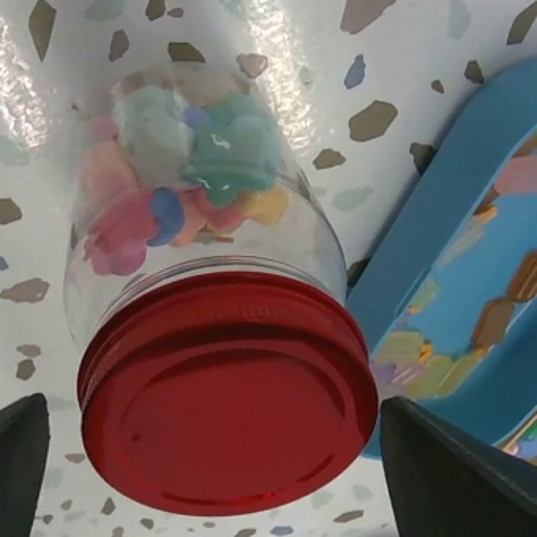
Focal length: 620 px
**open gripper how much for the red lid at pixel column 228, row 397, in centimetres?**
6.0 centimetres

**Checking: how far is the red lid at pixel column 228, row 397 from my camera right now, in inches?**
4.9 inches

